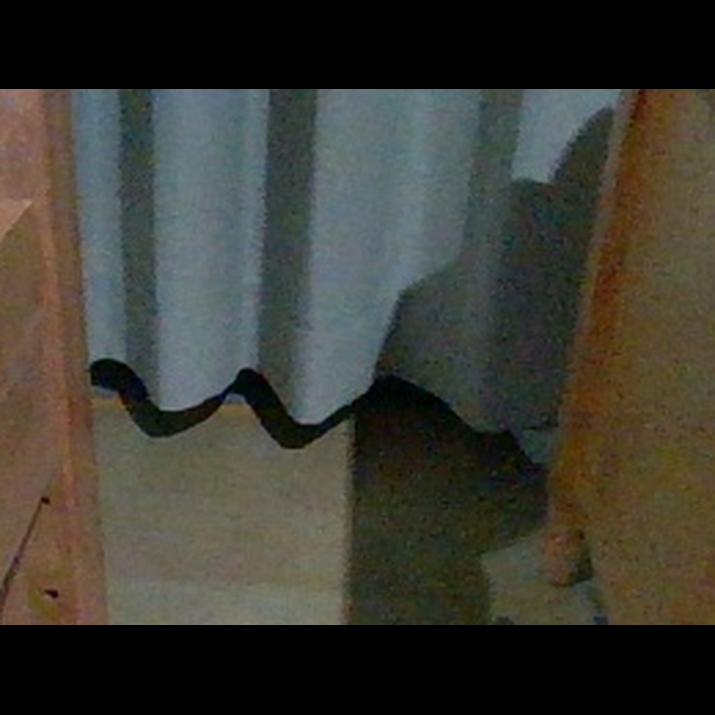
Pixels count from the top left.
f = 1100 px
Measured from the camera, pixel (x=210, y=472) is 103 cm away.
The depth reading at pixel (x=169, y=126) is 90 cm.
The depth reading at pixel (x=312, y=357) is 101 cm.
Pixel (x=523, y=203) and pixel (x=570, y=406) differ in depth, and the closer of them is pixel (x=570, y=406).
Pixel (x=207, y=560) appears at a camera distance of 91 cm.
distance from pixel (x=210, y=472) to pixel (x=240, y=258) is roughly 20 cm
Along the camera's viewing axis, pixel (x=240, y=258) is 100 cm out.
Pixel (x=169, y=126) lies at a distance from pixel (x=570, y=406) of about 39 cm.
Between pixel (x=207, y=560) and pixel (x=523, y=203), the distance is 40 cm.
